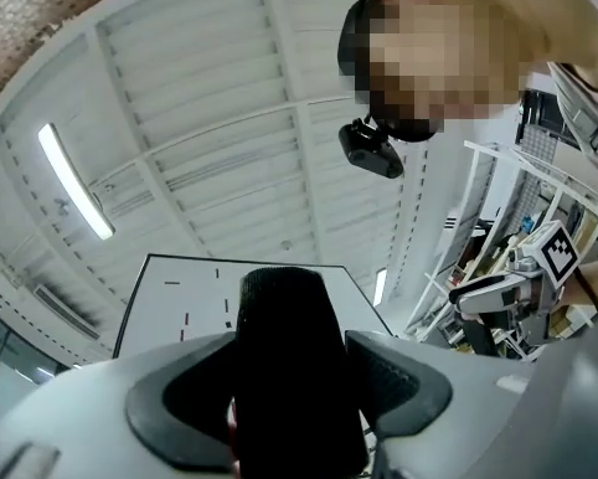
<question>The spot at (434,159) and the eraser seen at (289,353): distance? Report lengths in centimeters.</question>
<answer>353.1 cm</answer>
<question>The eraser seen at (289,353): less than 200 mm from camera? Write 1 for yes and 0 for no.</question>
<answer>1</answer>
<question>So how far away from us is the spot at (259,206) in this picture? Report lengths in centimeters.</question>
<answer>215.7 cm</answer>
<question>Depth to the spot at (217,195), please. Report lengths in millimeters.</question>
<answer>1906 mm</answer>
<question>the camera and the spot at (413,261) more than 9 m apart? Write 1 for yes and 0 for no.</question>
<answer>0</answer>
